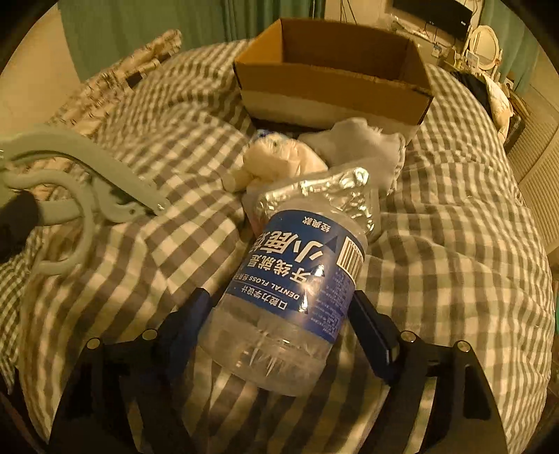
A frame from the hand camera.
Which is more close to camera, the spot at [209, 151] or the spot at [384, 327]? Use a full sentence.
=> Between the spot at [209, 151] and the spot at [384, 327], the one more in the foreground is the spot at [384, 327].
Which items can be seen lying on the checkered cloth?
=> An open box, a clear container with a blue label, a shiny silver packet, a grey cloth item and a cream-coloured bundle are on the cloth.
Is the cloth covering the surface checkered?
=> Yes, it is checkered.
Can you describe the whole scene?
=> A gripper with black fingers reaches toward a clear plastic container with a blue label on a rumpled checkered cloth. Behind the container are a silver packet, a cream bundle, a grey cloth item and an open brown box. A grey-green mechanical part is at the left edge, and green curtains hang in the background.
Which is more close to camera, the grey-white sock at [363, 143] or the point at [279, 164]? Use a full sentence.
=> Between the grey-white sock at [363, 143] and the point at [279, 164], the one closer to the camera is the point at [279, 164].
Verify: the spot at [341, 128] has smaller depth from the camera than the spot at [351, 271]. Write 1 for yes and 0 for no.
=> 0
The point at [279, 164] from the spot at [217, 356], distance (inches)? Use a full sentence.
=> The distance from the point at [279, 164] to the spot at [217, 356] is 4.7 inches.
